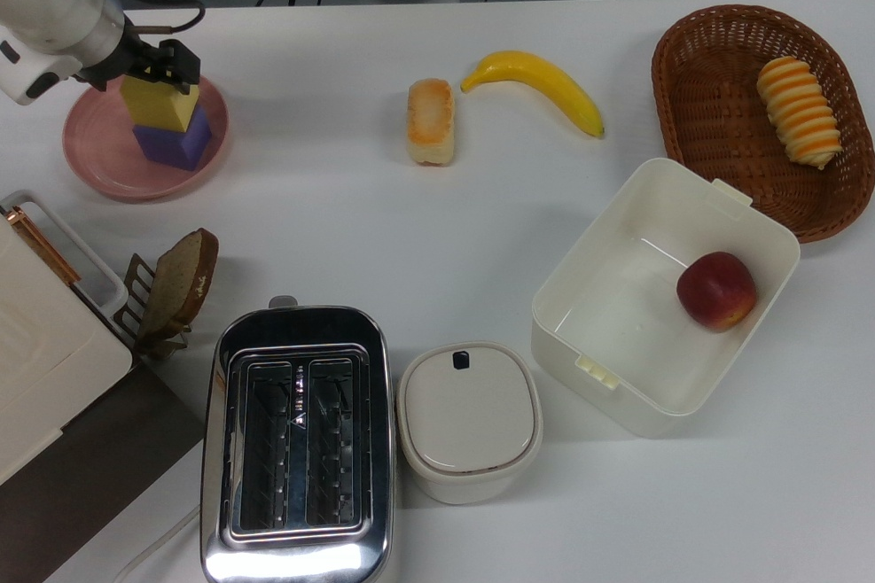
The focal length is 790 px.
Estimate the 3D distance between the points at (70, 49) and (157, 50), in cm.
12.4
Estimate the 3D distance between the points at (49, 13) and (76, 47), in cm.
6.2
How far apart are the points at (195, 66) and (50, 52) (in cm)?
17.9
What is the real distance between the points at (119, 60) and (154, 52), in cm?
5.0
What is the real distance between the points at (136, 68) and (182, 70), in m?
0.046
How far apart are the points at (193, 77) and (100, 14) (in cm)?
15.9
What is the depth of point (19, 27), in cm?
61.7
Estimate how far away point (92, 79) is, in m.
0.760
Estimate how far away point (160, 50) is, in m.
0.787
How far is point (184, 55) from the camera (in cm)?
80.6
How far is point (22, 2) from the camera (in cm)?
58.6
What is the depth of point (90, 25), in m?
0.664
